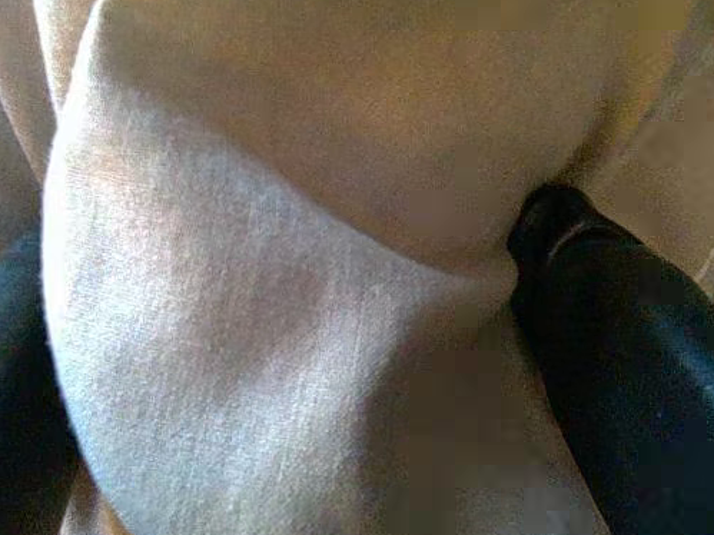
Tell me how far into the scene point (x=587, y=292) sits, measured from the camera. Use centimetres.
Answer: approx. 7.5 centimetres
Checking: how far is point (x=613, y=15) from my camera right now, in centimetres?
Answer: approx. 7.6 centimetres
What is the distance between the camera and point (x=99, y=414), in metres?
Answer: approx. 0.054 metres
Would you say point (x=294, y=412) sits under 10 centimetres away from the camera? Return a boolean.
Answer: true
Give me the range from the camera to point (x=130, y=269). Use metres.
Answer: approx. 0.052 metres
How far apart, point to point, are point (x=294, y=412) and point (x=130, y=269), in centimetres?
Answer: approx. 2.0 centimetres
